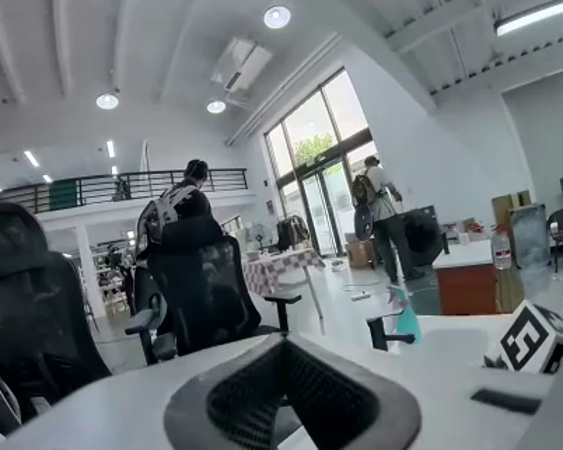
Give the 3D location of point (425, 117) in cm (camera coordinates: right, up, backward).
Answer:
(256.4, 194.4, -315.7)

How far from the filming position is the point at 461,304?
118.6cm

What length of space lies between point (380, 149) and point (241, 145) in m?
5.13

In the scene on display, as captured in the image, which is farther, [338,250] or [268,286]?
[338,250]

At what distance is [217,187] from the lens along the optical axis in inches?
264.19

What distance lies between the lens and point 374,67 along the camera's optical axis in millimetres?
3578

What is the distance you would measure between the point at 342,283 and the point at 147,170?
20.144 feet

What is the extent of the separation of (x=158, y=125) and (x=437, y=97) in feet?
24.26

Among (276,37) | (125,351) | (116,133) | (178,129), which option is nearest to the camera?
(125,351)

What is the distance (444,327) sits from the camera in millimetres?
604

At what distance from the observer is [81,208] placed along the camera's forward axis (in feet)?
13.76

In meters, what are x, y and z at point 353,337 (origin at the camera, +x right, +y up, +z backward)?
(0.610, -0.940, -1.602)

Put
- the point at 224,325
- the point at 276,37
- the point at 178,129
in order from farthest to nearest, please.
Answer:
1. the point at 178,129
2. the point at 276,37
3. the point at 224,325

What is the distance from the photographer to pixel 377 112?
380.2cm

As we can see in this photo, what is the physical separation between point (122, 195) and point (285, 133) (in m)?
5.14

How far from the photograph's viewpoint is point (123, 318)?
3631mm

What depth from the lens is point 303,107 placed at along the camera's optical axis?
560.9 cm

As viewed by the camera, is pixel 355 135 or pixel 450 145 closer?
pixel 450 145

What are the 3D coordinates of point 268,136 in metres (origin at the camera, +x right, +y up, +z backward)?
(-0.438, 2.962, -6.795)

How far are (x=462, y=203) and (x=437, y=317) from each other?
134.25 inches

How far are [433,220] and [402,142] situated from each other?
1694 mm

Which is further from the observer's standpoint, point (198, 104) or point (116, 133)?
point (198, 104)

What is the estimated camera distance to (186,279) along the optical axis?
1.04 m
